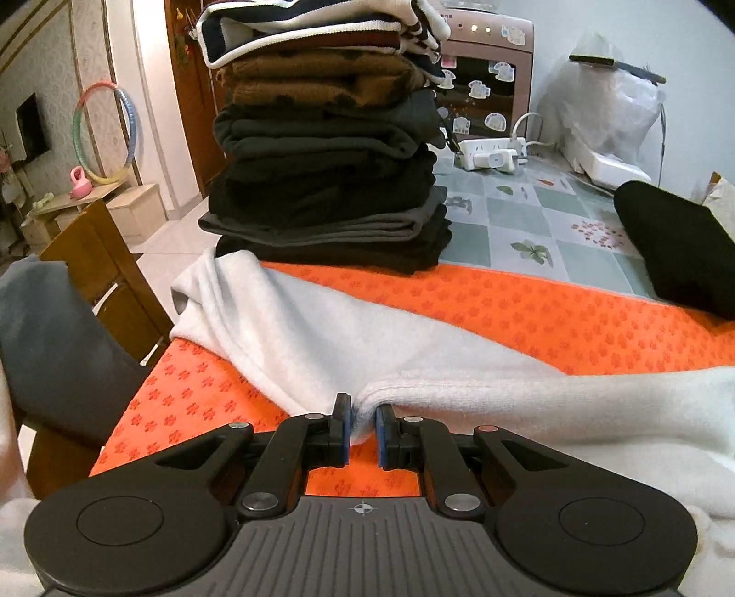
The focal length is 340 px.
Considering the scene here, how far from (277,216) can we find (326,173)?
0.078m

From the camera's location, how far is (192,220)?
7.523 ft

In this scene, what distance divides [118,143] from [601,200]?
9.813 feet

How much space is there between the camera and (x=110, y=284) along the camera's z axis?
0.353m

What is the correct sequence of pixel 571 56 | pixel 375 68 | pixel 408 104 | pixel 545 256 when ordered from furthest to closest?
pixel 571 56, pixel 545 256, pixel 408 104, pixel 375 68

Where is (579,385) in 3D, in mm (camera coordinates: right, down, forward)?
(101, 31, 137)

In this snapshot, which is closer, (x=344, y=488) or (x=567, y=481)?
(x=567, y=481)

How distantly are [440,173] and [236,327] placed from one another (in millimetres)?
486

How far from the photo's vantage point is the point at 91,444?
0.257 m

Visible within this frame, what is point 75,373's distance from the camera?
9.64 inches

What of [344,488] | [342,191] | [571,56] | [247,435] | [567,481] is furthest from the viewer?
[571,56]

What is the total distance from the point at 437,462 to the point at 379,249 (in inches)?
11.58

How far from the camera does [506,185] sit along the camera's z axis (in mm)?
559

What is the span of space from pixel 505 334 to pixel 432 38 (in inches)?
12.26

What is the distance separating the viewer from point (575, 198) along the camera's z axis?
1.753 feet

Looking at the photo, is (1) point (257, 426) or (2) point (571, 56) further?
(2) point (571, 56)

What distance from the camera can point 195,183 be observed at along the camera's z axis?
246.8 cm

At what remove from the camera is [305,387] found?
7.51 inches

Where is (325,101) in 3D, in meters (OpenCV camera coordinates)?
(-0.034, -0.192, 0.262)

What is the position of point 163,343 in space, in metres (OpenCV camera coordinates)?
(-0.287, 0.036, 0.435)

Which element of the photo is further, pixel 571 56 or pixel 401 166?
pixel 571 56

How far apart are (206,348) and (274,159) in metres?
0.190

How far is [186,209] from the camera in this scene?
2.408m
